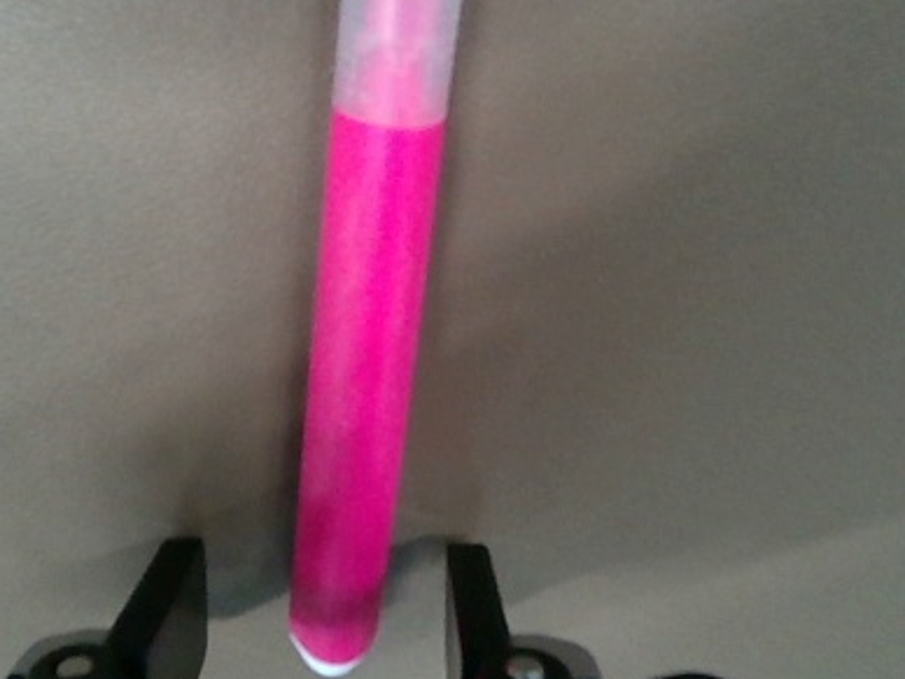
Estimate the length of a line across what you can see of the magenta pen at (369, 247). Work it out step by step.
True size: about 1.5 cm
Opposite edges: (321, 242), (428, 254)
Apparent size = sqrt((428 - 321)^2 + (254 - 242)^2) = 108 px
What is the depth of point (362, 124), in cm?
11.7
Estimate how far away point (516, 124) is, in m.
0.128
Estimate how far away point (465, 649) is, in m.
0.125
